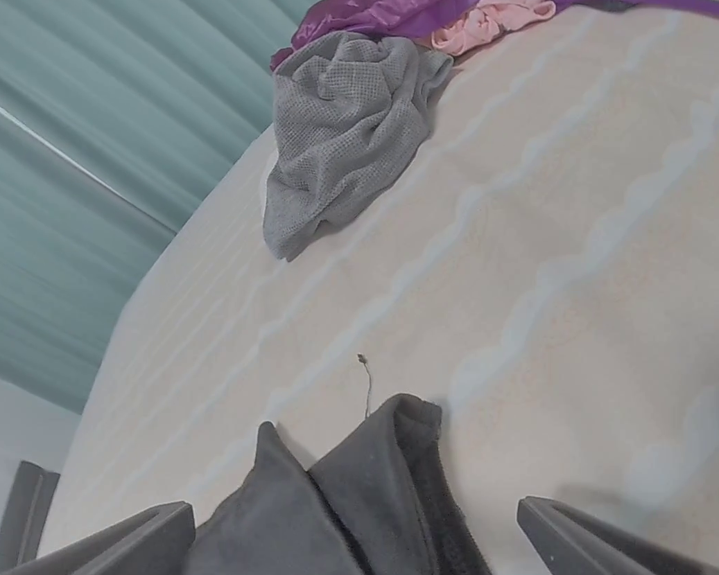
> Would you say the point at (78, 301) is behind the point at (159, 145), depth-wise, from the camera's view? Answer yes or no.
yes
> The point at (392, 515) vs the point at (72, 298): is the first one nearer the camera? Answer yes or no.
yes
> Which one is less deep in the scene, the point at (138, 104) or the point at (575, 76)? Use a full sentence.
Depth-wise, of the point at (138, 104) and the point at (575, 76), the nearer is the point at (575, 76).
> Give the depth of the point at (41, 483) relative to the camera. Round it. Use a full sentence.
In camera coordinates, the point at (41, 483) has a depth of 1.6 meters.
